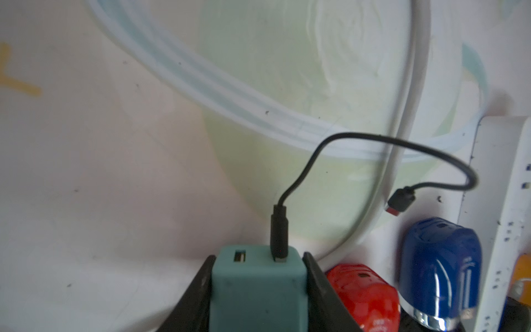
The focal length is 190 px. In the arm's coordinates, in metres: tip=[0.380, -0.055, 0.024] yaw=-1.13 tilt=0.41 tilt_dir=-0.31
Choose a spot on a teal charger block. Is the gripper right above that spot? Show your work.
Teal charger block: pixel (258, 287)
Spot straight below the gripper: (259, 266)
Offset right in the picture ≈ -0.006 m
Offset up in the picture ≈ 0.008 m, ignoring height (the point only appears below the landing spot because of the viewpoint)
Picture right, in the arm's axes = (cos(yaw), sin(yaw)) = (cos(-1.13), sin(-1.13)) = (0.427, -0.904)
Picture up, in the arm's axes = (-sin(yaw), cos(yaw)) = (0.904, 0.427)
Move = offset right · picture right + offset up · picture up = -0.006 · (0.427, -0.904) + 0.008 · (0.904, 0.427) = (0.005, 0.009) m
New position = tip + move = (0.380, -0.055) + (0.005, 0.009) = (0.385, -0.046) m
Distance to move = √(0.005² + 0.009²) = 0.010 m
Lined up (within 0.02 m)? 0.010 < 0.02, so yes
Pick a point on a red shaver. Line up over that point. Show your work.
Red shaver: pixel (365, 293)
Spot straight below the gripper: (259, 266)
Offset right in the picture ≈ 0.062 m
Offset up in the picture ≈ -0.025 m
Picture right, in the arm's axes = (cos(yaw), sin(yaw)) = (cos(-1.13), sin(-1.13)) = (0.427, -0.904)
Picture up, in the arm's axes = (-sin(yaw), cos(yaw)) = (0.904, 0.427)
Move = offset right · picture right + offset up · picture up = 0.062 · (0.427, -0.904) + (-0.025) · (0.904, 0.427) = (0.004, -0.067) m
New position = tip + move = (0.380, -0.055) + (0.004, -0.067) = (0.384, -0.122) m
Distance to move = √(0.004² + (-0.067)²) = 0.067 m
Lined up before the move (within 0.02 m)? 0.067 ≥ 0.02, so no
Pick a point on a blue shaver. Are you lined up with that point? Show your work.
Blue shaver: pixel (439, 270)
Spot straight below the gripper: (259, 266)
Offset right in the picture ≈ 0.125 m
Offset up in the picture ≈ -0.025 m
Picture right, in the arm's axes = (cos(yaw), sin(yaw)) = (cos(-1.13), sin(-1.13)) = (0.427, -0.904)
Picture up, in the arm's axes = (-sin(yaw), cos(yaw)) = (0.904, 0.427)
Move = offset right · picture right + offset up · picture up = 0.125 · (0.427, -0.904) + (-0.025) · (0.904, 0.427) = (0.031, -0.124) m
New position = tip + move = (0.380, -0.055) + (0.031, -0.124) = (0.411, -0.179) m
Distance to move = √(0.031² + (-0.124)²) = 0.128 m
Lined up (within 0.02 m)? 0.128 ≥ 0.02, so no
